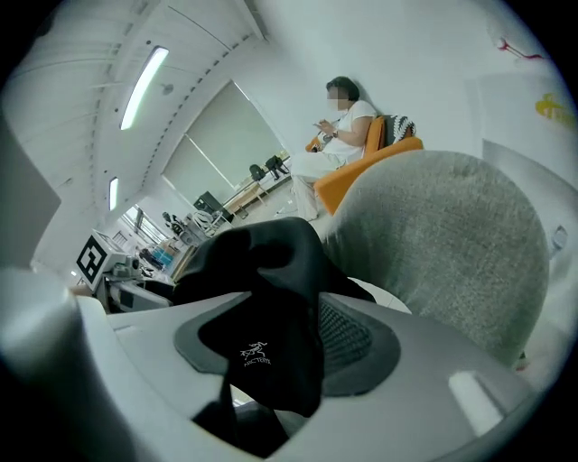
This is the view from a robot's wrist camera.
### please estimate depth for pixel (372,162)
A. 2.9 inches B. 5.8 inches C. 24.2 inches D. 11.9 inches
C

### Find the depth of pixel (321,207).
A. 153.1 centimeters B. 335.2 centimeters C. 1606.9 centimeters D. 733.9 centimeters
A

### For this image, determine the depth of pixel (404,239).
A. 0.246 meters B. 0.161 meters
B

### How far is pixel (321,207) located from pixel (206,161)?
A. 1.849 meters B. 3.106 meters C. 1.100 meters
B

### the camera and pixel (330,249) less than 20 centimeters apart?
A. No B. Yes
A

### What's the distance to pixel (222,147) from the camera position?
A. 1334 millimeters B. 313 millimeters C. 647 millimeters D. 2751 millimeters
D

